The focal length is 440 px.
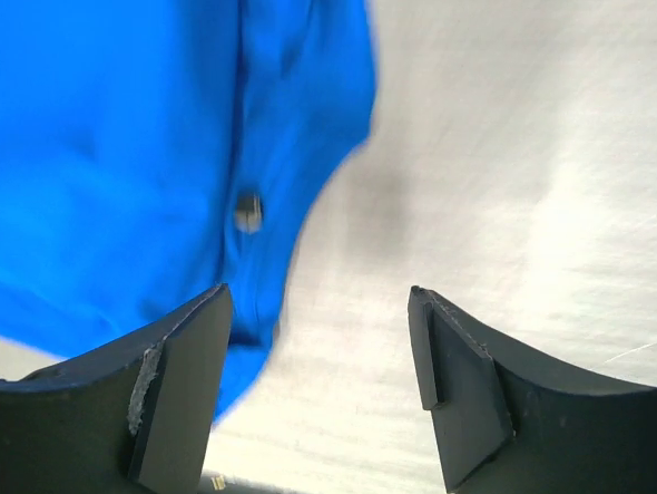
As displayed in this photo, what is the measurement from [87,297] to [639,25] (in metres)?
0.288

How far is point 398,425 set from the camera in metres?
0.254

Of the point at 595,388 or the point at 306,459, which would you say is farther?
the point at 306,459

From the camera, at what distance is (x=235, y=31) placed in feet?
0.659

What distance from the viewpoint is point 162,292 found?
0.226 m

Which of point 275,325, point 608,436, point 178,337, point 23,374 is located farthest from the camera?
point 23,374

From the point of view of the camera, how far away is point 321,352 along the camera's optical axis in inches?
9.94

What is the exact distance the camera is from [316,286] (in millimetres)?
243

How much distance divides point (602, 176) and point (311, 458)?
0.746 ft

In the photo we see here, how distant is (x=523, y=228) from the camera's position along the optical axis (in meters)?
0.213

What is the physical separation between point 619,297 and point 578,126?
0.086 metres

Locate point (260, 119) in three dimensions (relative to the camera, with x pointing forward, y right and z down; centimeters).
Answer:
(21.5, -3.4, -6.3)

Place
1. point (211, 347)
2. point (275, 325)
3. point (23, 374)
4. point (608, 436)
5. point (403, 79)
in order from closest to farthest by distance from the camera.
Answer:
point (608, 436)
point (211, 347)
point (403, 79)
point (275, 325)
point (23, 374)

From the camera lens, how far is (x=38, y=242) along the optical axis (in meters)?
0.224

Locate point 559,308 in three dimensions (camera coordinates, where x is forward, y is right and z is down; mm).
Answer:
(220, 117, 31)

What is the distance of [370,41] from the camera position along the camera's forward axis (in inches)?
7.96

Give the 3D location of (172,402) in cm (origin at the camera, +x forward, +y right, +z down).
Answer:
(9.6, -3.5, 3.4)

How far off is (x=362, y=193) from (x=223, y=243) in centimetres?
7.8

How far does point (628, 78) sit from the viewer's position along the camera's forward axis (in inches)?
7.45

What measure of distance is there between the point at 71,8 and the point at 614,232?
0.900 ft

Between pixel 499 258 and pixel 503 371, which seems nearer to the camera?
pixel 503 371

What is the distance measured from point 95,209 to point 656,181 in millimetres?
268

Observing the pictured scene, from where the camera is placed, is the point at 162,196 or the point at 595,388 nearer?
the point at 595,388
